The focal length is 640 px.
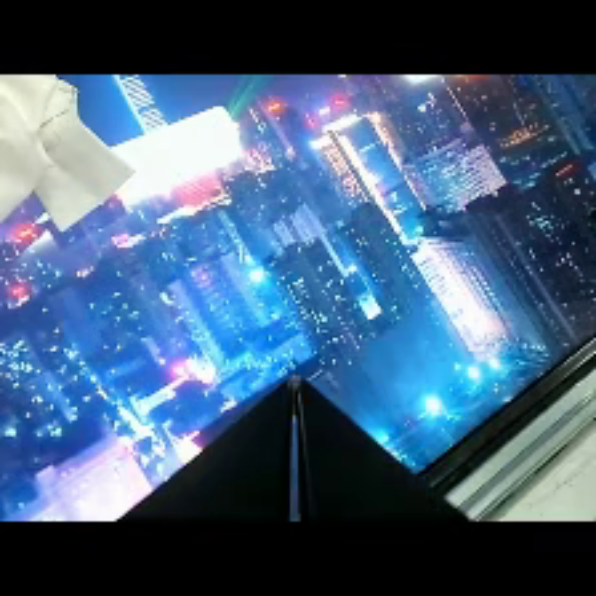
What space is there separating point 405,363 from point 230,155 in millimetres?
248

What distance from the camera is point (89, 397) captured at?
49.4cm

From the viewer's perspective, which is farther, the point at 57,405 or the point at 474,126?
the point at 474,126

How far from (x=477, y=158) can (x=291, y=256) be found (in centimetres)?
24.3

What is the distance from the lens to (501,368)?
622 millimetres

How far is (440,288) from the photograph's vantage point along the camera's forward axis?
618 millimetres

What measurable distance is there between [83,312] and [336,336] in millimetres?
217

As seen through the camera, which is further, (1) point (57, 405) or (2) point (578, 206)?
(2) point (578, 206)

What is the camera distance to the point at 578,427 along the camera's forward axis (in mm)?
622

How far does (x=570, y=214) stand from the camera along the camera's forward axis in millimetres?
692

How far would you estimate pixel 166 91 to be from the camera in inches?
22.63

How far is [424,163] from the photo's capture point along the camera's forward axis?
0.644 m

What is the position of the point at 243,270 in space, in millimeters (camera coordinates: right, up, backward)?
(-30, 33, -558)

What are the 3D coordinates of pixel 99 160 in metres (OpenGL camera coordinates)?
(-0.141, 0.117, -0.505)

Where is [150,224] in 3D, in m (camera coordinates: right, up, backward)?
(-0.108, 0.071, -0.541)

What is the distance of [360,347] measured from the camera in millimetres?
577

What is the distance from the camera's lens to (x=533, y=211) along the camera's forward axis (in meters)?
0.675

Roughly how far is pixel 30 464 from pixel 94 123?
0.926 feet

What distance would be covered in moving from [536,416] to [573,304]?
0.444ft

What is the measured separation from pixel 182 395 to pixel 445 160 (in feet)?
1.179
